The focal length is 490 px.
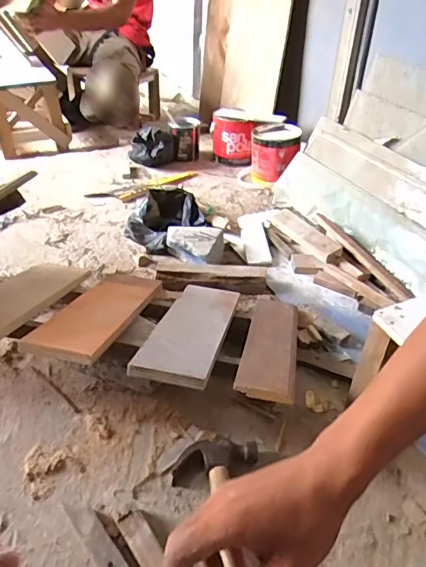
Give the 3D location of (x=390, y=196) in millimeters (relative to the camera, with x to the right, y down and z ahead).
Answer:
(429, -209, 1166)

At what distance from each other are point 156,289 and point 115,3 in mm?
1286

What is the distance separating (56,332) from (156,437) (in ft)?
0.732

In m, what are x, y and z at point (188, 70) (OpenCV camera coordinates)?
(-0.122, -1.046, 2.376)

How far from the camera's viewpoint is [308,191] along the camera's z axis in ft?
4.416

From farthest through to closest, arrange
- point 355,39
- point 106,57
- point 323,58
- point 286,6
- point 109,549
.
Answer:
point 106,57
point 286,6
point 323,58
point 355,39
point 109,549

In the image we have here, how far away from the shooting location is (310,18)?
133.7 cm

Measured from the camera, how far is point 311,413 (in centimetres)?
81.8

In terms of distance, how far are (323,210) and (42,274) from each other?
28.68 inches

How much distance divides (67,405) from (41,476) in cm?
12.5

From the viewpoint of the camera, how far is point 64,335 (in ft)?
2.473

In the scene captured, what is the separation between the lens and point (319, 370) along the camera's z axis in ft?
2.851

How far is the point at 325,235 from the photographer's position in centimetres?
114.6

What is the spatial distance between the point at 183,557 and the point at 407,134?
1.142 meters

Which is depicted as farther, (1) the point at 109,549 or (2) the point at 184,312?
(2) the point at 184,312

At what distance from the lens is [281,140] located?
1.421 m

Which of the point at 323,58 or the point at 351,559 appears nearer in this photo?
the point at 351,559

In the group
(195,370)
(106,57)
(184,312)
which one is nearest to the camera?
(195,370)

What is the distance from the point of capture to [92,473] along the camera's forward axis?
0.714 meters

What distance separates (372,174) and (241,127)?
50.7 centimetres

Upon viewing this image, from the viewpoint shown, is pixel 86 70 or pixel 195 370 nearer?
pixel 195 370

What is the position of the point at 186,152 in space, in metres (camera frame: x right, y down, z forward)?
(-0.087, -0.431, 1.596)

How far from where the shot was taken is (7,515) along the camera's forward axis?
666 mm
